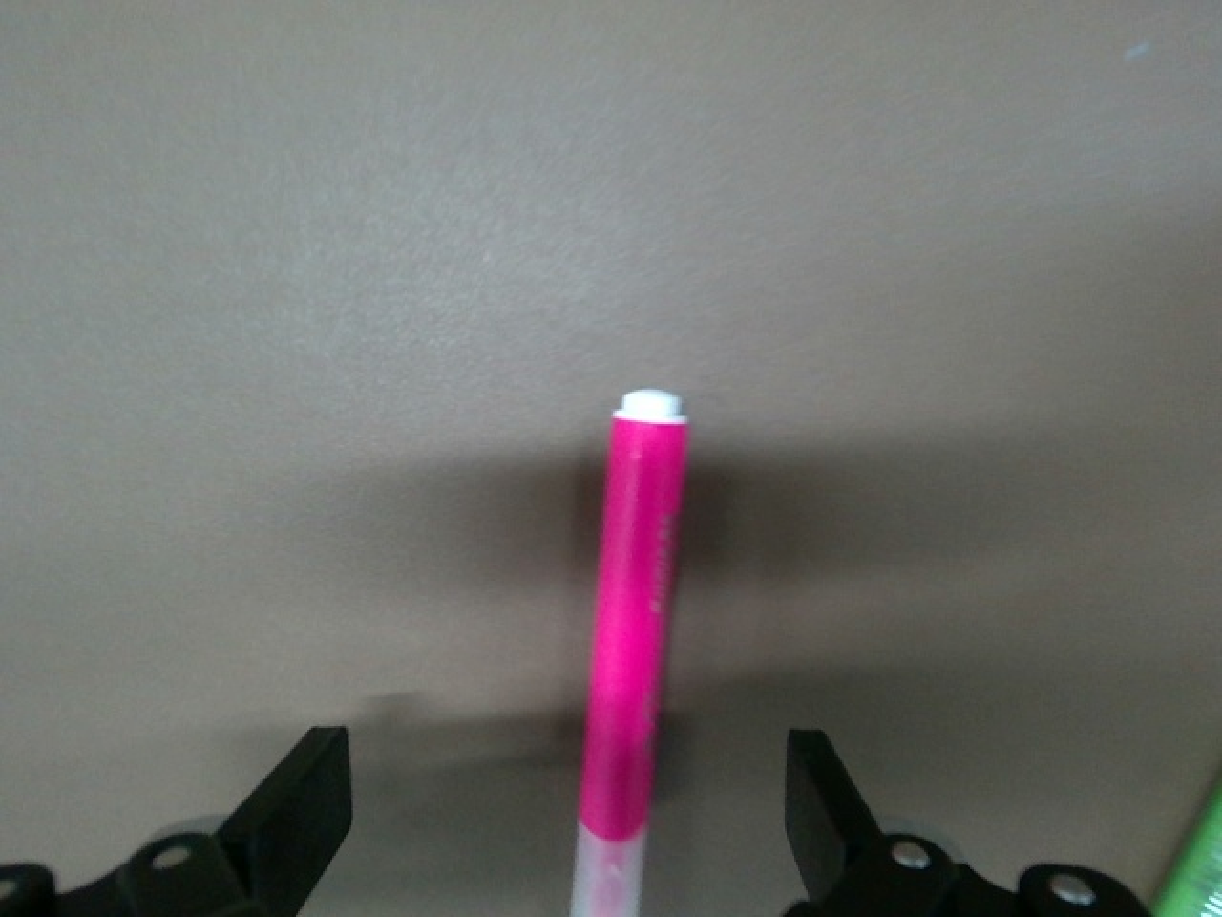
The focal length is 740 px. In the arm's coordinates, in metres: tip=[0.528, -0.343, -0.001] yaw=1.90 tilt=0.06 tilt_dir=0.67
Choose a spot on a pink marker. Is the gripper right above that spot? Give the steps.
Pink marker: at (632, 648)
Where the gripper would land: (571, 735)
Offset right in the image ≈ 0.014 m
Offset up in the image ≈ 0.026 m
Image right, in the arm's axes = (cos(yaw), sin(yaw)) = (cos(1.90), sin(1.90)) = (-0.323, 0.946)
Image up, in the arm's axes = (-sin(yaw), cos(yaw)) = (-0.946, -0.323)
Move = offset right × image right + offset up × image up = 0.014 × (-0.323, 0.946) + 0.026 × (-0.946, -0.323) = (-0.029, 0.005) m
Target = tip + move = (0.528, -0.343) + (-0.029, 0.005) = (0.499, -0.338) m
Distance to move = √((-0.029)² + 0.005²) = 0.029 m
Lined up (within 0.02 m)? 0.029 ≥ 0.02, so no
